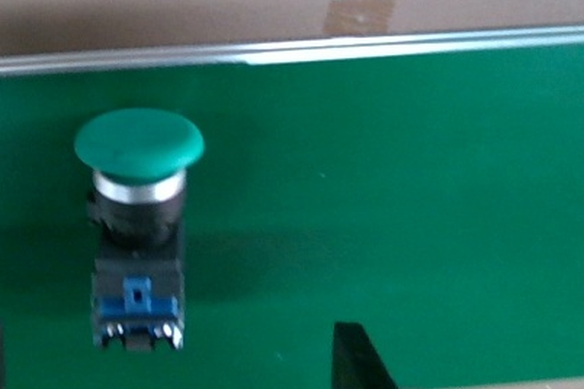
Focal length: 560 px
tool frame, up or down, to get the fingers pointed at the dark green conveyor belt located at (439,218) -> up
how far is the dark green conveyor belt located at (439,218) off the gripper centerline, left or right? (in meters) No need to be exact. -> right 0.10 meters
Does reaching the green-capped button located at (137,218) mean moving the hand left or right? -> left
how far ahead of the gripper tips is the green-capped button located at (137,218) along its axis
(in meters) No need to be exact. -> 0.02 meters
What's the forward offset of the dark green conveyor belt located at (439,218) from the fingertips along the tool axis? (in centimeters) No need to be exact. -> 5 centimeters
